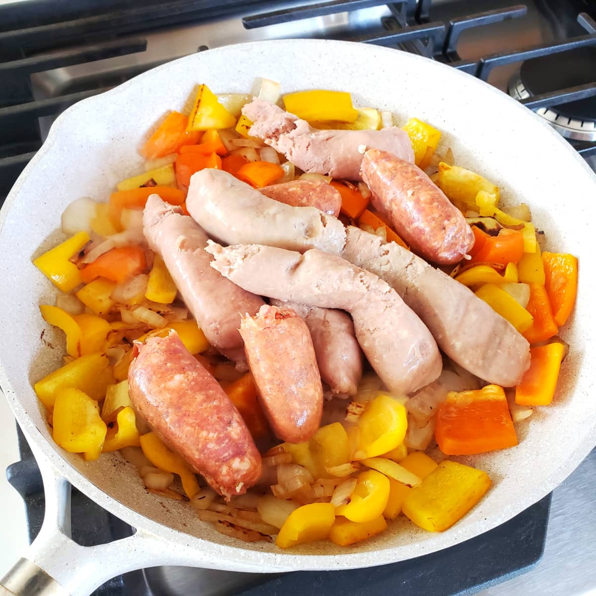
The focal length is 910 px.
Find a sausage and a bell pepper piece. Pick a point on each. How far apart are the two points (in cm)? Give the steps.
Sausage: pixel (343, 292), depth ≈ 43.0 cm
Bell pepper piece: pixel (445, 495), depth ≈ 40.9 cm
Offset in the image plane ≈ 10.2 cm
Depth offset = 43.0 − 40.9 = 2.1 cm
Total distance = √(offset in the image plane² + depth offset²) = √(10.2² + 2.1²) = 10.4 cm
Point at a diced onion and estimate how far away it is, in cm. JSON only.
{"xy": [78, 215], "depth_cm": 48.7}
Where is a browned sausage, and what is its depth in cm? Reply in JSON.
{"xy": [192, 414], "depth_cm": 40.4}
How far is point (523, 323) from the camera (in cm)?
46.2
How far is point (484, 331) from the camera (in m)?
0.44
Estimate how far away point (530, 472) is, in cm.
41.2
